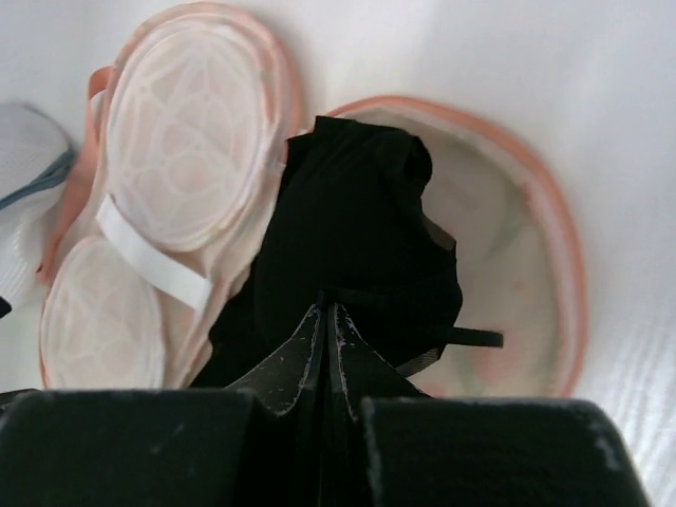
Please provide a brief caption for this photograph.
Gripper above a black garment and trimmed pouches
I need the actual distance from the laundry bag near (527,231) to point (104,183), not the on-screen one. Give it in inches. Number only.
12.0
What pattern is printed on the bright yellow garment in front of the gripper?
The garment in front of the gripper is plain black rather than bright yellow.
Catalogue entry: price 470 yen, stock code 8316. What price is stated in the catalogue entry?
470 yen
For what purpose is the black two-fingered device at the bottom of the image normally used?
Gripping and picking up objects
